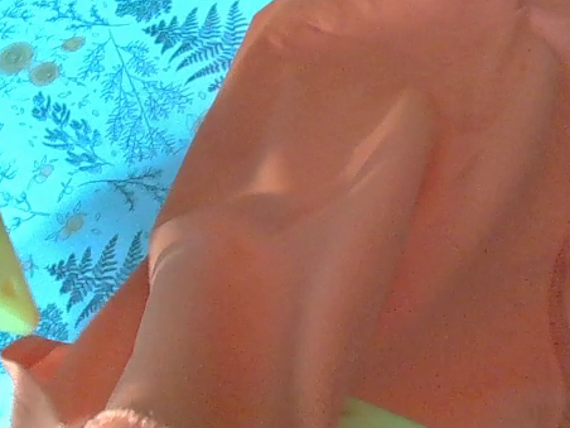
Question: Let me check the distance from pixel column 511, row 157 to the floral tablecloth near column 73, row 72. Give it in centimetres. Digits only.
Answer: 36.0

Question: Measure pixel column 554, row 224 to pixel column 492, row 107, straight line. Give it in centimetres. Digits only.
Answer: 7.8

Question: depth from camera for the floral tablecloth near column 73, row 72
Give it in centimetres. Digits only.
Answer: 43.1

